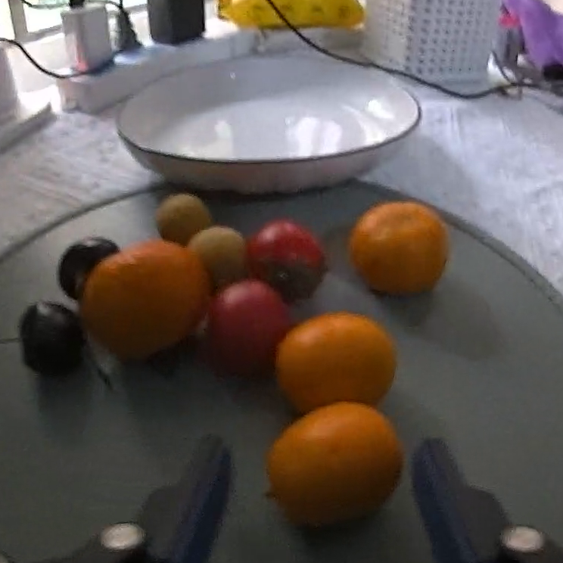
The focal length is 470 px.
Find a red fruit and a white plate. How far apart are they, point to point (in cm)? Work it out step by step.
Red fruit: at (286, 257), depth ≈ 16.5 cm
White plate: at (244, 124), depth ≈ 27.0 cm
Gap across the image ≈ 11.2 cm
Depth gap = 27.0 - 16.5 = 10.5 cm
Straight-line distance = √(gap across the image² + depth gap²) = √(11.2² + 10.5²) = 15.4 cm
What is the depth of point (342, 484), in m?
0.11
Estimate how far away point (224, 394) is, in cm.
15.5
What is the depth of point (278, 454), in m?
0.12
